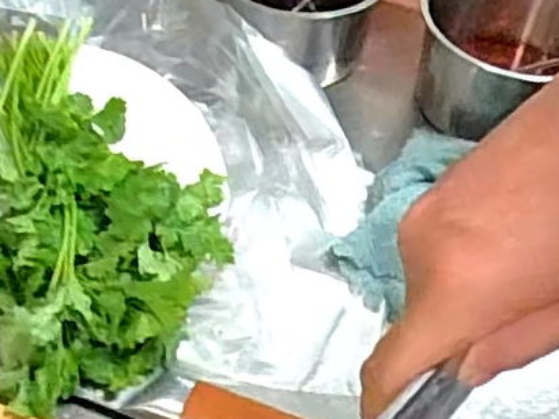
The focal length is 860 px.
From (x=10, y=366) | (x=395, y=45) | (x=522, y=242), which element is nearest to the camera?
(x=522, y=242)

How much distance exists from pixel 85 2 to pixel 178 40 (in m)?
0.081

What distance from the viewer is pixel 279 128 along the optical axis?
57.3 cm

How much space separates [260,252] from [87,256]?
101 millimetres

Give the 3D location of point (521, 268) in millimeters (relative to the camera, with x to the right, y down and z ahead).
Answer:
(74, 18, 267)

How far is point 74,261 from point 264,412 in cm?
13.0

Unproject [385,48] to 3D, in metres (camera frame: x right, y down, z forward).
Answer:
(0.085, -0.130, 0.693)

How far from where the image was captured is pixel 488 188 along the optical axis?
27.5cm

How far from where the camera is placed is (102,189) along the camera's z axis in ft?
1.634

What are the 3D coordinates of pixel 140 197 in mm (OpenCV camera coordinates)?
(-74, -6, 459)

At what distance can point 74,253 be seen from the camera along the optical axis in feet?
1.524

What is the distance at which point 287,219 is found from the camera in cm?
54.0

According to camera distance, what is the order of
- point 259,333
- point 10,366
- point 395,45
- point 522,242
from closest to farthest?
1. point 522,242
2. point 10,366
3. point 259,333
4. point 395,45

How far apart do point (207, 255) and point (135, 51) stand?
0.210 meters

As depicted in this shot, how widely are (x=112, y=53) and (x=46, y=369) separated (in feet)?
0.884

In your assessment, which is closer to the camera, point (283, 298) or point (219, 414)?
point (219, 414)

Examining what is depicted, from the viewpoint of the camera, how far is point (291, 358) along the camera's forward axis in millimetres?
482

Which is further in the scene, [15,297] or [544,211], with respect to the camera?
[15,297]

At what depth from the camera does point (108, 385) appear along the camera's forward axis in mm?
450

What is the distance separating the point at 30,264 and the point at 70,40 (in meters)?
0.226

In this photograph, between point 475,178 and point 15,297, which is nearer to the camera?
point 475,178

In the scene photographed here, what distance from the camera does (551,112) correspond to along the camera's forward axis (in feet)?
0.911

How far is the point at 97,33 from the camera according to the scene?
633 mm
